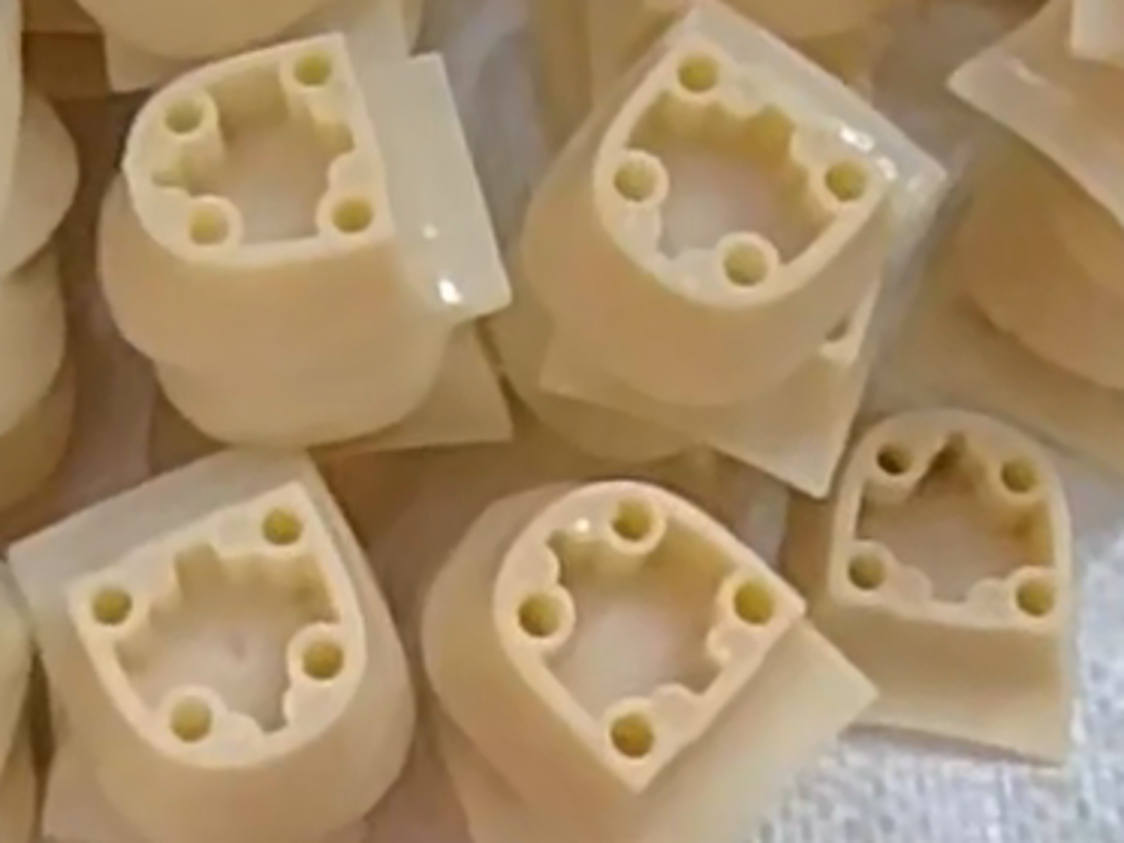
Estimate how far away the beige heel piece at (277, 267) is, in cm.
25.4
